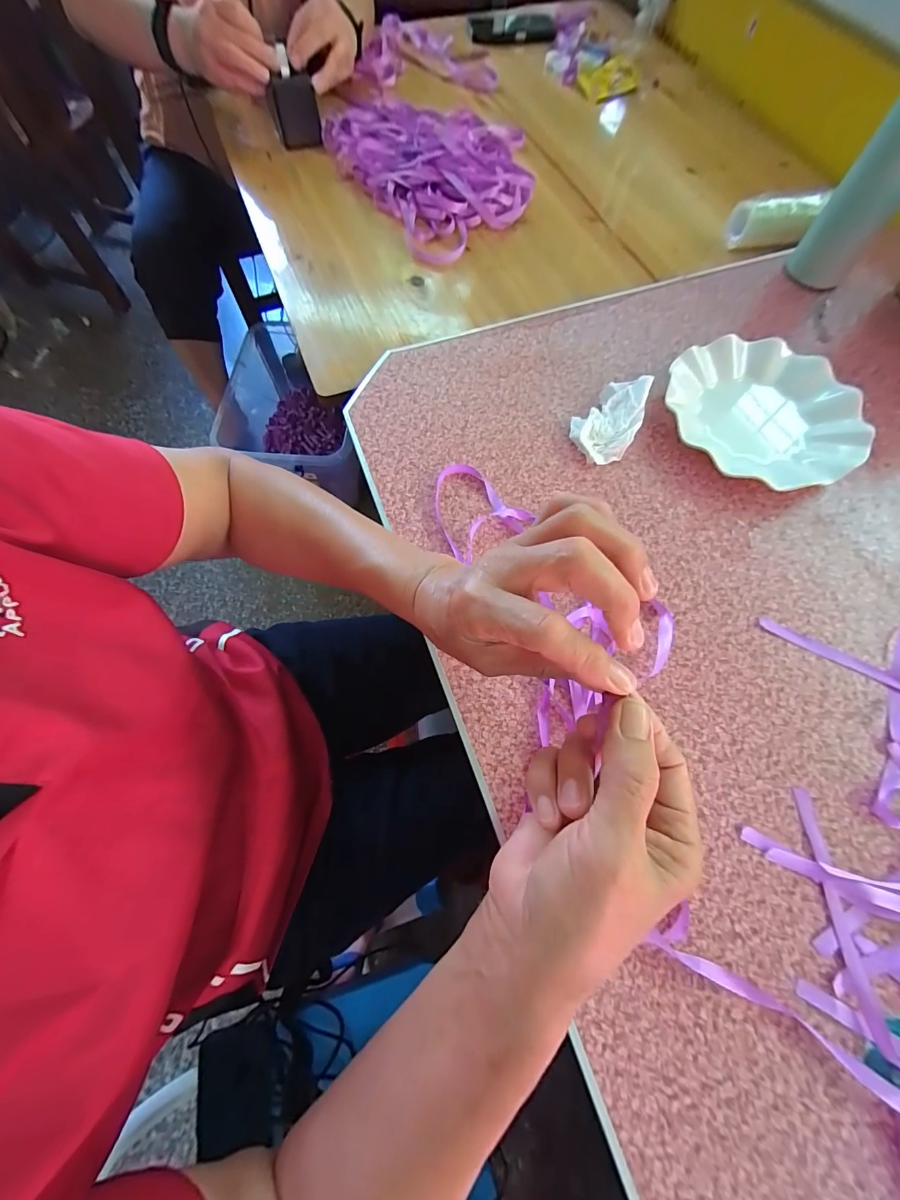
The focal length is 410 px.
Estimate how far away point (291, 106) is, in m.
0.622
